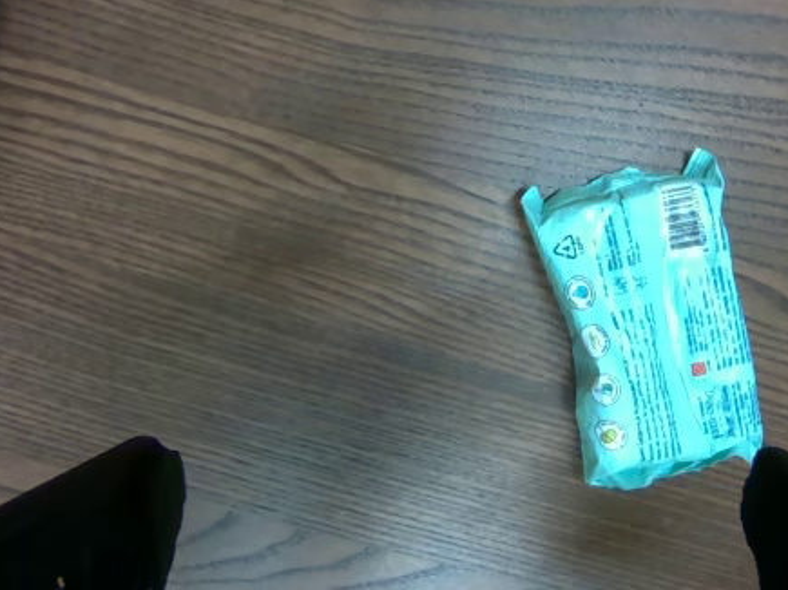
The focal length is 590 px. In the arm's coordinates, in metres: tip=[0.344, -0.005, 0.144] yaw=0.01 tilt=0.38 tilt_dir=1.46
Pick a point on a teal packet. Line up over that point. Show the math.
Teal packet: at (656, 326)
Going straight down, the gripper lands at: (437, 316)
Error right in the picture ≈ 0.084 m
Error up in the picture ≈ 0.001 m
Picture right, in the arm's axes = (cos(yaw), sin(yaw)) = (cos(0.01), sin(0.01)) = (1.000, 0.010)
Picture up, in the arm's axes = (-sin(yaw), cos(yaw)) = (-0.010, 1.000)
Move = error right × picture right + error up × picture up = 0.084 × (1.000, 0.010) + 0.001 × (-0.010, 1.000) = (0.084, 0.002) m
Target = tip + move = (0.344, -0.005) + (0.084, 0.002) = (0.428, -0.003) m
Length of the move = √(0.084² + 0.002²) = 0.084 m
Lined up to begin with (within 0.02 m)? 0.084 ≥ 0.02, so no
